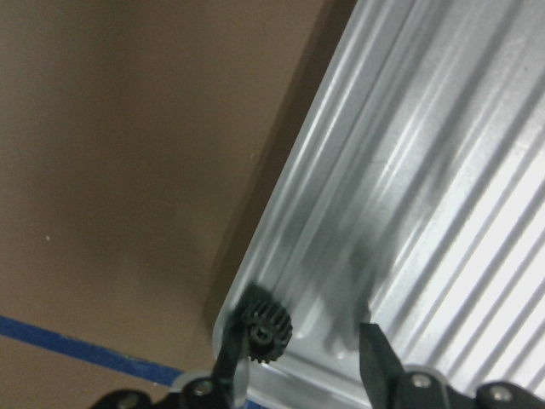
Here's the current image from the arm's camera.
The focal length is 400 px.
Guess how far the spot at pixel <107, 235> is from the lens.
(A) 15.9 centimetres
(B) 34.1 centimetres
A

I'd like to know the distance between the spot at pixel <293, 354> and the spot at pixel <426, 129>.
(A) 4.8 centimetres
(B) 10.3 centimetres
B

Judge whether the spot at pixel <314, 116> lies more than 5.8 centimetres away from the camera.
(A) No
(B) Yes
B

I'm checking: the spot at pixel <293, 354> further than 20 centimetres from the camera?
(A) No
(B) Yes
A

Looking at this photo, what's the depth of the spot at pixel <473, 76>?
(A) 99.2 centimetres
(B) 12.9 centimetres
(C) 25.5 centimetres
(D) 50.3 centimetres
B

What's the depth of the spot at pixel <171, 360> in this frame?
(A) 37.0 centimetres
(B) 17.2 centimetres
B

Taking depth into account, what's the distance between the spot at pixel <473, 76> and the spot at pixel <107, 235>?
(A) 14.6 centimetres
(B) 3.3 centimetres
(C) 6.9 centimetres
A

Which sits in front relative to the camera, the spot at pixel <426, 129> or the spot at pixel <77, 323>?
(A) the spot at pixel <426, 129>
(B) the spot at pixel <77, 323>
A

